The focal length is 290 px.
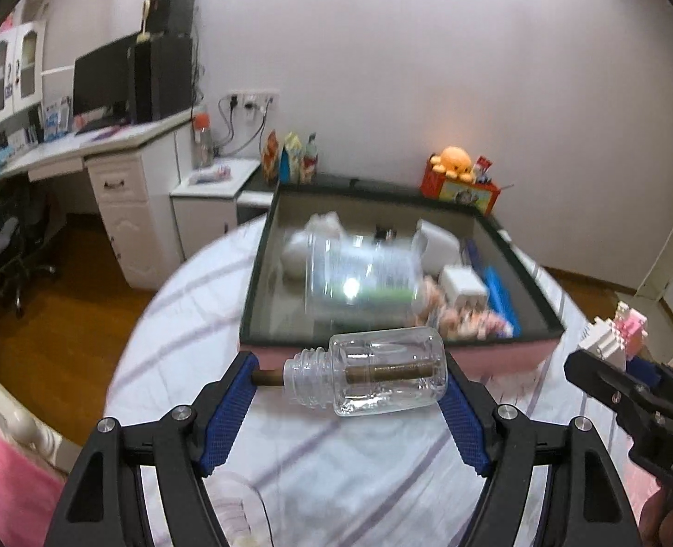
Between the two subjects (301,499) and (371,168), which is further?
(371,168)

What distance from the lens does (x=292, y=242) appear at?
0.267 meters

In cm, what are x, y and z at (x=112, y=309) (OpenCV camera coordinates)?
(-105.4, 16.2, 103.0)

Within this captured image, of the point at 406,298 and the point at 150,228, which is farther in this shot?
the point at 150,228

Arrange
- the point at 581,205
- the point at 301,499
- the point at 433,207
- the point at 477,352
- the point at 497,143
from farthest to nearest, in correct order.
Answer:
the point at 581,205 → the point at 497,143 → the point at 433,207 → the point at 477,352 → the point at 301,499

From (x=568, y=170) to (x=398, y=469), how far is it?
6.008 ft

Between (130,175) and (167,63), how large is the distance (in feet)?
1.608

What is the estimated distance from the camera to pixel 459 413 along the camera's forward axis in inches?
3.19

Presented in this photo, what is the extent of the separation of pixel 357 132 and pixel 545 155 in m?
1.055

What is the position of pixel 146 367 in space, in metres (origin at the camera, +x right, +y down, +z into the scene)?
(-0.157, 0.077, 0.188)

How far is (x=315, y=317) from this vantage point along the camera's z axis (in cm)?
20.7

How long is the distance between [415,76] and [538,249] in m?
1.345

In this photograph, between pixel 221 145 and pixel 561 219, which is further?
pixel 561 219

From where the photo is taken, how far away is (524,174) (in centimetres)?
125.3

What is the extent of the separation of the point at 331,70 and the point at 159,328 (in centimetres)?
124.0

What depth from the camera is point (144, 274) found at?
110.3cm

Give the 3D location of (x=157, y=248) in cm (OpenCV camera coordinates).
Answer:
(-73.9, -10.7, 101.0)

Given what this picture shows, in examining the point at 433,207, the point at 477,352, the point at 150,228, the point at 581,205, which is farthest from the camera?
the point at 581,205

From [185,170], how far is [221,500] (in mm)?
1297

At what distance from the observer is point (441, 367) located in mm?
99

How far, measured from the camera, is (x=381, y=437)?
0.586 ft

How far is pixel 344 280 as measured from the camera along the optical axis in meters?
0.200

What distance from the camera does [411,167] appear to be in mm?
1305
